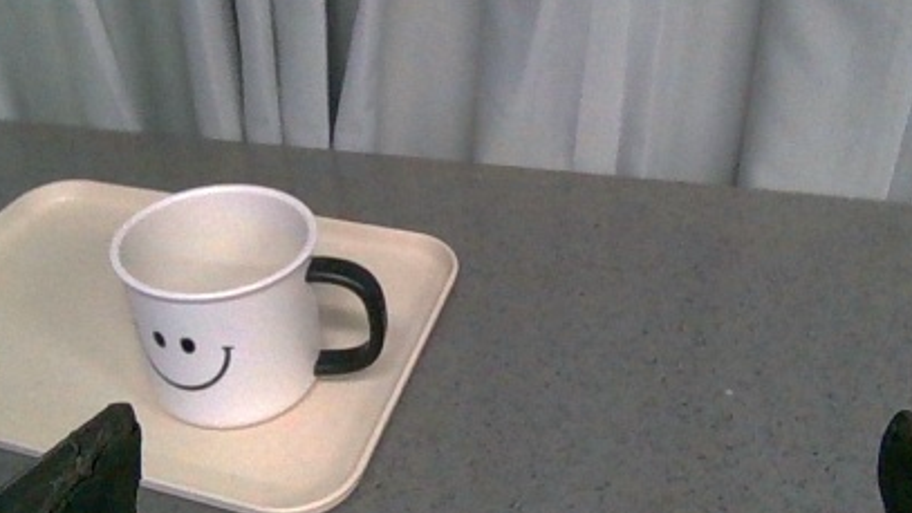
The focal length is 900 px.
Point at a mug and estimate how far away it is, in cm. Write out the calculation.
Position in the image: (216, 263)
Opposite edges: (215, 186), (291, 404)
Apparent span = √((291 − 215)² + (404 − 186)²) = 231 px
Real span ≈ 11.4 cm
Depth = focal length × real span ÷ apparent span = 900 × 11.4 ÷ 231 = 44.4 cm
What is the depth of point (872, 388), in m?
0.453
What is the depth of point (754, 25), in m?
0.581
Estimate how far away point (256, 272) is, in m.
0.459
